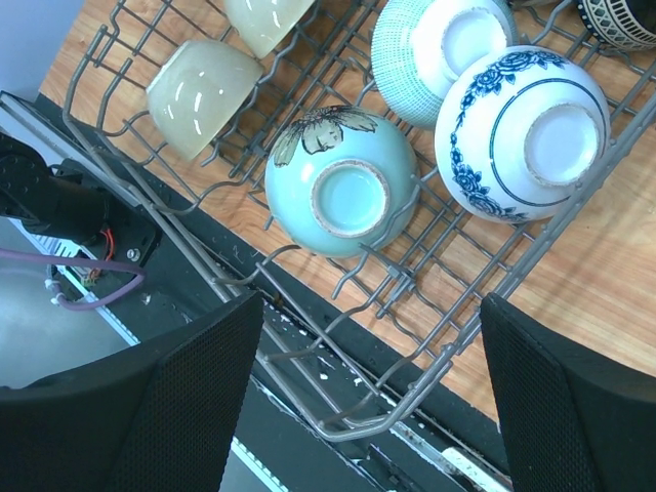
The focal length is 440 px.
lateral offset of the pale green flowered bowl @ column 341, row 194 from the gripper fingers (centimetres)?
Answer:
left: 2.5
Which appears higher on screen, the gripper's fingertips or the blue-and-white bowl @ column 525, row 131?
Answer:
the blue-and-white bowl @ column 525, row 131
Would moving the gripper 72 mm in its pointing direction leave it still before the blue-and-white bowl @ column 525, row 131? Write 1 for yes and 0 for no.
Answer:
1
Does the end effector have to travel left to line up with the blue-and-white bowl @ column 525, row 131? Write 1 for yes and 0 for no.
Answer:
0
